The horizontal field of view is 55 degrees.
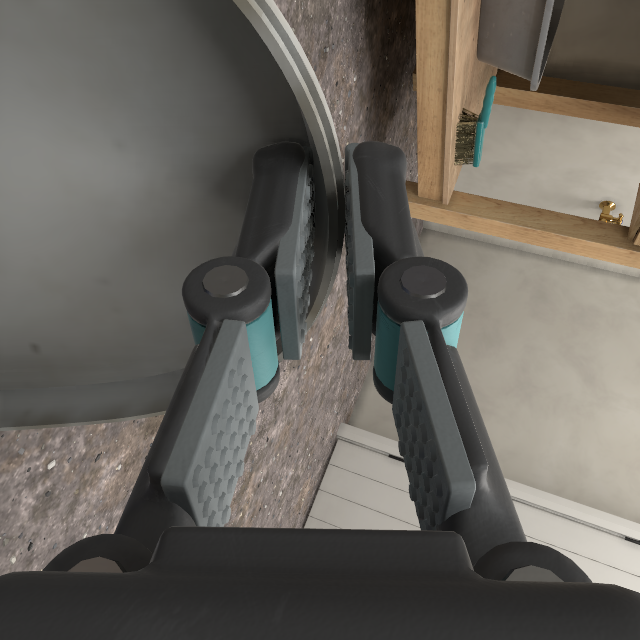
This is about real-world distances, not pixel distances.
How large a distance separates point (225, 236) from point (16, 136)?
0.053m

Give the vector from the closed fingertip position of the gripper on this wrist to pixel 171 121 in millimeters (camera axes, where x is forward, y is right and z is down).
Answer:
(1, -35, -23)

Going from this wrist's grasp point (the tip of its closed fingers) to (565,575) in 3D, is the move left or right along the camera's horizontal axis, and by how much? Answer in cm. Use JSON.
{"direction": "right", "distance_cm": 2.5}

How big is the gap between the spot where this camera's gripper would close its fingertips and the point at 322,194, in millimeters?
9

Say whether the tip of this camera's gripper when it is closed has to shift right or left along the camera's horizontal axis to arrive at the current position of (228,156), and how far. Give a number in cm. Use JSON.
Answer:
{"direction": "left", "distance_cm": 2.3}

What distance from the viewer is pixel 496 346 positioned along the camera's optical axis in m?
2.450

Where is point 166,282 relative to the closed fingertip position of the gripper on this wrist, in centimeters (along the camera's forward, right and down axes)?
(3.6, -4.5, 1.0)

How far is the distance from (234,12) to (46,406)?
14.1 centimetres

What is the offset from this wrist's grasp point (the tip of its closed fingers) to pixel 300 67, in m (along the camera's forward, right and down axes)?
(-0.023, -0.006, -0.025)

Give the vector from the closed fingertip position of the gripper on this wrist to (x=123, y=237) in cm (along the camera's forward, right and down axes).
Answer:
(2.5, -5.3, -0.1)

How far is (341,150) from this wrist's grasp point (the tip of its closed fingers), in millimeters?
1396

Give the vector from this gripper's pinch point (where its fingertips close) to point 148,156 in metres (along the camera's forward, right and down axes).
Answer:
(0.007, -0.042, -0.017)

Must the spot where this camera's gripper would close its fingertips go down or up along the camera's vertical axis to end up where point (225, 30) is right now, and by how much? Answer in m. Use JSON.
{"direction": "up", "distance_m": 0.036}

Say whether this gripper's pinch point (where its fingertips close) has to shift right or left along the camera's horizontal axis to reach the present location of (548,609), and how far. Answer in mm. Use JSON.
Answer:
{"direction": "right", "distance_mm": 18}

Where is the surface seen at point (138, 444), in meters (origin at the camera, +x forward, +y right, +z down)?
(0.967, -0.287, 0.197)

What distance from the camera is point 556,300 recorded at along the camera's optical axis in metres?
2.502

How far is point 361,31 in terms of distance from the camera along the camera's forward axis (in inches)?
54.53

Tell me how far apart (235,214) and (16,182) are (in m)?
0.053

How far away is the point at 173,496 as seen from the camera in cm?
8.0

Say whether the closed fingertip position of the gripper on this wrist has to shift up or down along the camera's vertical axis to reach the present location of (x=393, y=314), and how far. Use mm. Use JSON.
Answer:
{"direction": "down", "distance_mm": 20}
